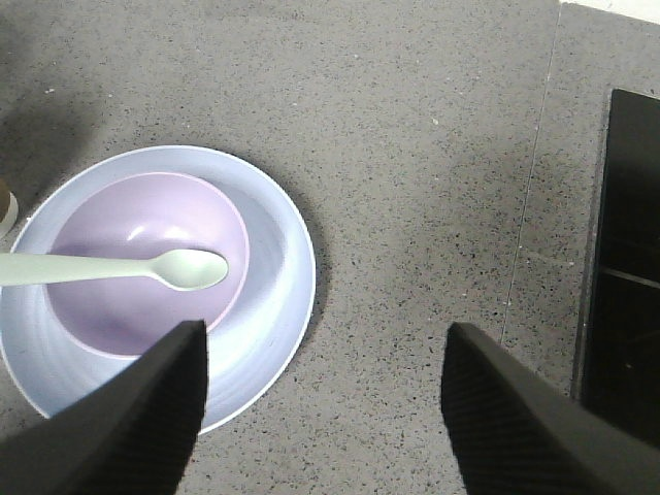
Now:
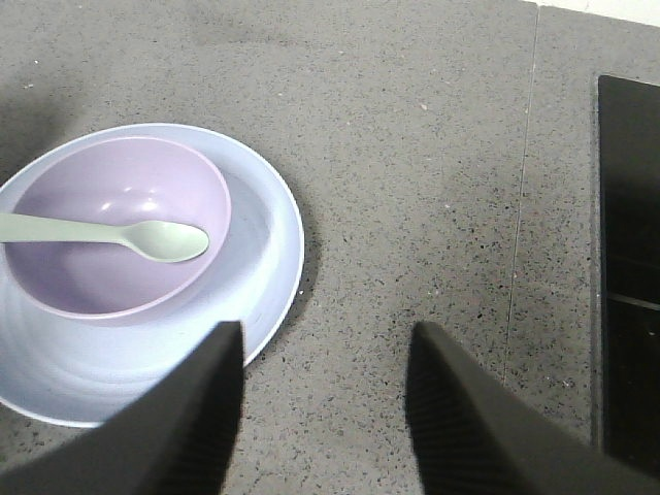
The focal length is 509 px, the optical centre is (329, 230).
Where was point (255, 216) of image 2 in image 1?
[270, 240]
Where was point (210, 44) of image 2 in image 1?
[226, 45]
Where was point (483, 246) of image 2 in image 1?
[482, 273]
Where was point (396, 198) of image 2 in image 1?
[403, 221]
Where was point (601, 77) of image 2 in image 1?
[614, 91]
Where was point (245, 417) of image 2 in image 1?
[261, 433]
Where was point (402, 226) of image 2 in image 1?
[408, 250]
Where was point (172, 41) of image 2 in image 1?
[188, 41]
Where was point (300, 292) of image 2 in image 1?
[311, 315]
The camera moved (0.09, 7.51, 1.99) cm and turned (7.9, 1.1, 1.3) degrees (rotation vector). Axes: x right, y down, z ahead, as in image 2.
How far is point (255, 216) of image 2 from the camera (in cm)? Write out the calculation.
Match in image 1: (270, 240)
Lens distortion: small
With the camera's turn undone = (270, 240) rotated by (-7.9, -1.1, -1.3) degrees = (260, 312)
Parallax in y = 312 - 216 = 96 px
Pixels from centre = 312 - 230 = 82 px
Depth = (focal length * move down - pixels from centre * move ahead) / parallax = (509 * 7.51 - 82 * 1.99) / 96 = (3822.59 - 163.18) / 96 = 3659.41 / 96 = 38.1 cm
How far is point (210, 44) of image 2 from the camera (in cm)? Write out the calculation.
Match in image 1: (226, 45)
Lens distortion: small
With the camera's turn undone = (226, 45) rotated by (-7.9, -1.1, -1.3) degrees = (217, 123)
Parallax in y = 123 - 44 = 79 px
Pixels from centre = 123 - 230 = -107 px
Depth = (focal length * move down - pixels from centre * move ahead) / parallax = (509 * 7.51 - (-107) * 1.99) / 79 = (3822.59 - (-212.93)) / 79 = 4035.52 / 79 = 51.1 cm
